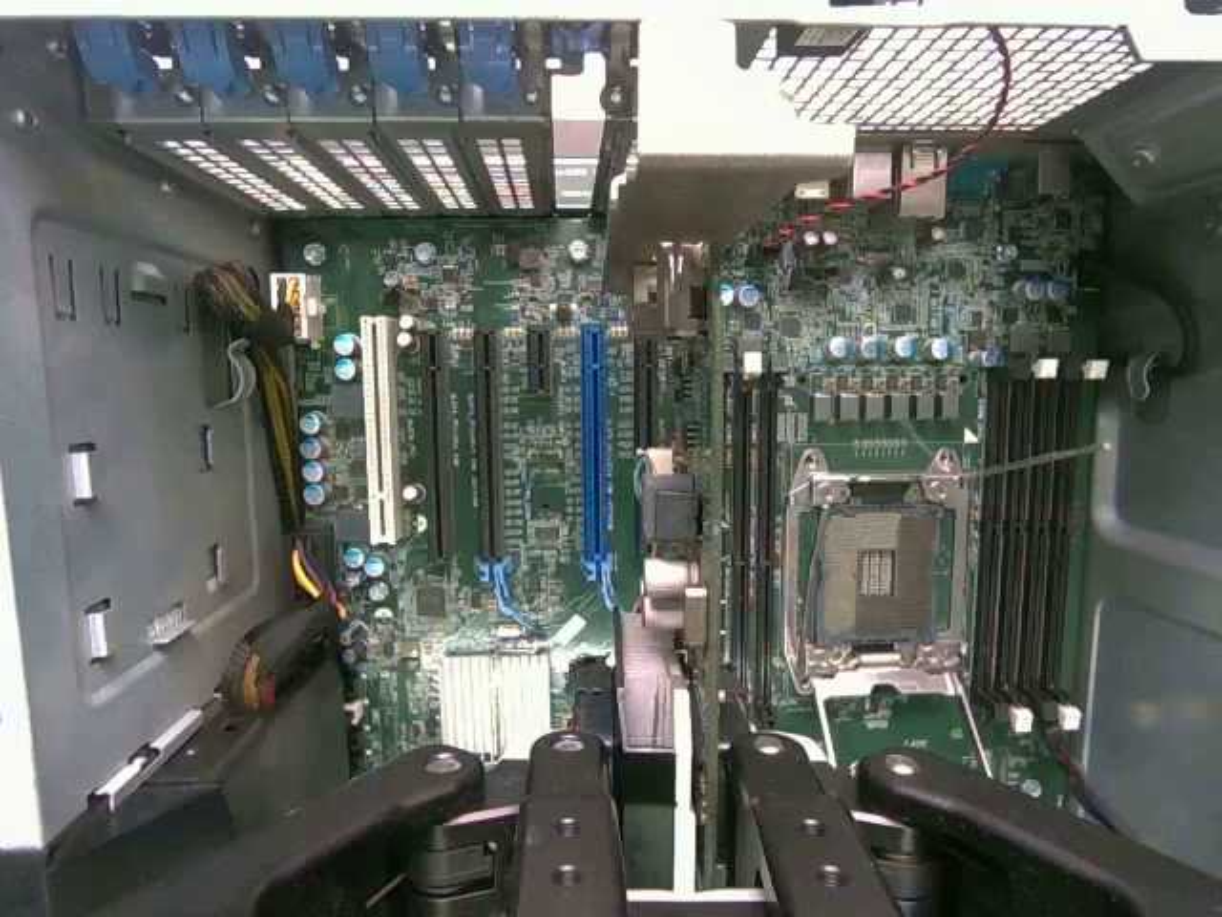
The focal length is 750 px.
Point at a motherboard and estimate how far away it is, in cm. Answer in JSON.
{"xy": [531, 463], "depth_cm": 29.6}
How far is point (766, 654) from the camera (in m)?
0.308
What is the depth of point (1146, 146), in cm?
22.5
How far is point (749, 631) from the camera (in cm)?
30.8
